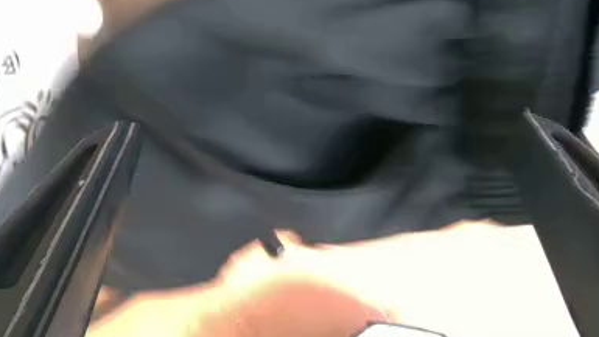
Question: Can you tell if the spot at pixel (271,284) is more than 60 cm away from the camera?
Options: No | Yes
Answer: Yes

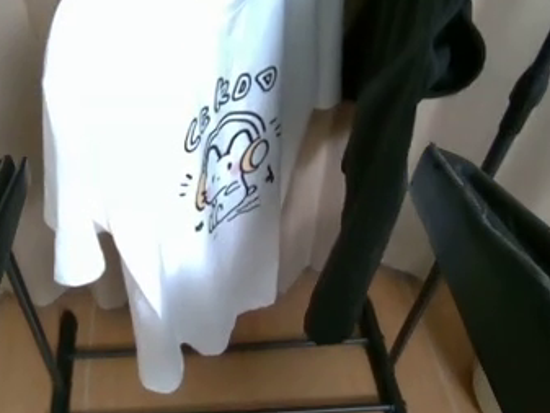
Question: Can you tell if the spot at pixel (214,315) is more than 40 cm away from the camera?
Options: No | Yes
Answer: Yes

